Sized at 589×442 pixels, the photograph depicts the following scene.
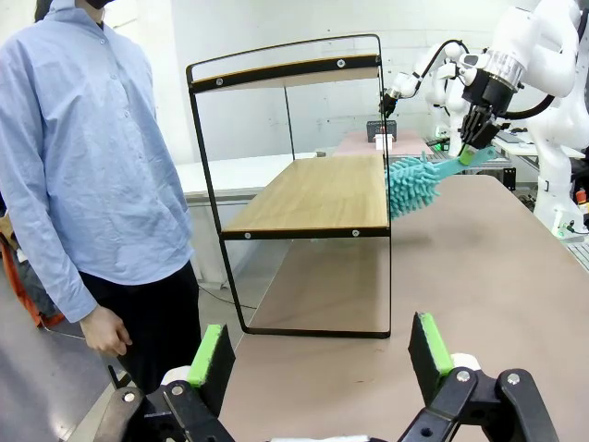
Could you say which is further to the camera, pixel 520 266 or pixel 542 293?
pixel 520 266

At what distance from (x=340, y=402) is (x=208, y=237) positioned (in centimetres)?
162.7

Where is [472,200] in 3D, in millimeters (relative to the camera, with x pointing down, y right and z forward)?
(-60, 478, 807)

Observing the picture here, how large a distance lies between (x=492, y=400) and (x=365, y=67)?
29.4cm

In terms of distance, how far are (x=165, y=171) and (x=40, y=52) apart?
1.285 feet

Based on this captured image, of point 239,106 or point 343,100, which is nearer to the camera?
point 239,106

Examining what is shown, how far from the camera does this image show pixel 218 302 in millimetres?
1965

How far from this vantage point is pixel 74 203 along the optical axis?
1.649 feet

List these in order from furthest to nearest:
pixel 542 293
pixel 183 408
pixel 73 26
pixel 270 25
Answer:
pixel 270 25, pixel 73 26, pixel 542 293, pixel 183 408

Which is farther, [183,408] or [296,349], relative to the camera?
[296,349]

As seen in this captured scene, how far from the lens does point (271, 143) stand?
133.33 inches

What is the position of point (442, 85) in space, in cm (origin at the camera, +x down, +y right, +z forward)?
(-109.3, 116.8, 233.5)

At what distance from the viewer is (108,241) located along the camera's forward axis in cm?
55.2

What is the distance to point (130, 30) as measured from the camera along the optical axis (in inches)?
101.72

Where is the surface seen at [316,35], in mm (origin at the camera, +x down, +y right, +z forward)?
(-1874, 215, 3014)

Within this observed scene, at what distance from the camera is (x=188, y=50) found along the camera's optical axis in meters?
1.841

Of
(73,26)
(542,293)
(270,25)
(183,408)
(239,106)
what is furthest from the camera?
(270,25)

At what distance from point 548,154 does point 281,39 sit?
9.817ft

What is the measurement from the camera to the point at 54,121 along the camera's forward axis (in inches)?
17.62

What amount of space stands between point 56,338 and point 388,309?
222.8 centimetres

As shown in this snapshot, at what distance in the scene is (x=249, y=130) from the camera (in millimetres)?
2801

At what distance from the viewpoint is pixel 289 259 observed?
649 mm

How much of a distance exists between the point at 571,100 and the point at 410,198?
0.612m
